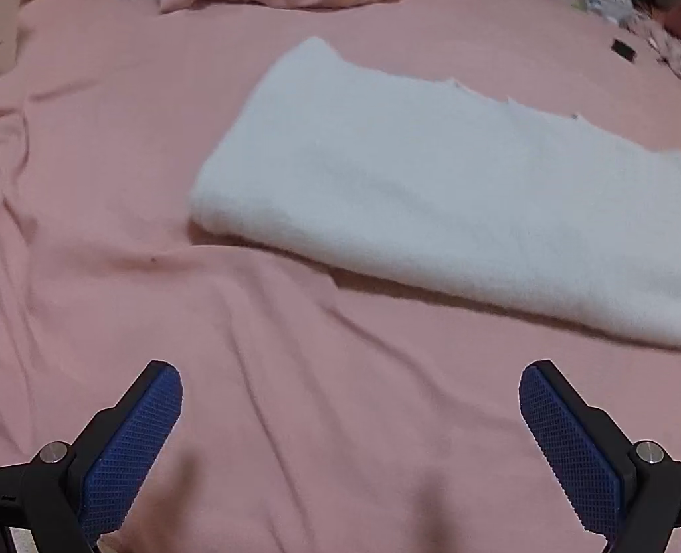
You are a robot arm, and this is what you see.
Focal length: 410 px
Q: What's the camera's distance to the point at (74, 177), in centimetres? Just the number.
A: 25.5
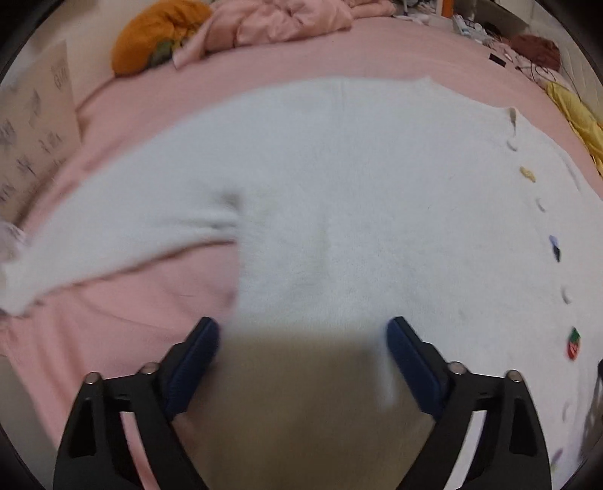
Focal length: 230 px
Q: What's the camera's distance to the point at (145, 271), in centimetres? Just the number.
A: 12.4
